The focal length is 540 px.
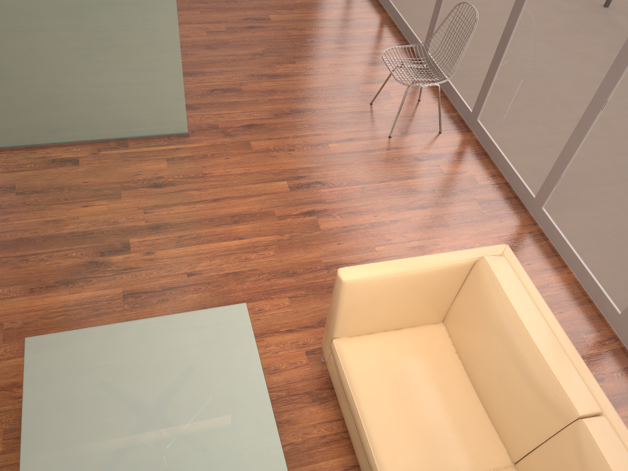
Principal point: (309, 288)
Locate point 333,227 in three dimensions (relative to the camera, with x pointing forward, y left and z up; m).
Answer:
(3.62, -0.16, 0.40)

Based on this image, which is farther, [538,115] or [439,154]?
[439,154]

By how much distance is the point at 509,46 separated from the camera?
385 centimetres

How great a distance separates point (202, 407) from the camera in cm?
215

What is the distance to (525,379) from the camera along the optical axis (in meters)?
2.18

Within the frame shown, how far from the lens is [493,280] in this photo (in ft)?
7.78

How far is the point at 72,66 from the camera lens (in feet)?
11.2

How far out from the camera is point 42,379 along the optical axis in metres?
2.15

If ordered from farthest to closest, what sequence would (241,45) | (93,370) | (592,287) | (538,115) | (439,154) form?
(241,45), (439,154), (538,115), (592,287), (93,370)

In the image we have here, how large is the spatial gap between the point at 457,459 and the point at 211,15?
470 cm

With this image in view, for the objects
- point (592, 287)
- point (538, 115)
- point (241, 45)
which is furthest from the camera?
point (241, 45)

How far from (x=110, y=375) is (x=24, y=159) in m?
2.27

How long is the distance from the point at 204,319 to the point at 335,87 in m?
3.00

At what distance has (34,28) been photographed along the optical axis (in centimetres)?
319

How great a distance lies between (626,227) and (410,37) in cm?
305

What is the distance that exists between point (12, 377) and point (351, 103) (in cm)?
326

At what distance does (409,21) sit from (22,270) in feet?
13.5

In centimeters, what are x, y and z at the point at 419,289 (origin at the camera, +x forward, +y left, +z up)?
(250, -51, 0)

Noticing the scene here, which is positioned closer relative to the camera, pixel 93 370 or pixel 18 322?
pixel 93 370

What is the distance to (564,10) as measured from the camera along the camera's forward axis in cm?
332

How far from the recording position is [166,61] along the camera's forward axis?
3.56m

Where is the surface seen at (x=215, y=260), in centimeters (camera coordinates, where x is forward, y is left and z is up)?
(334, 58, 17)
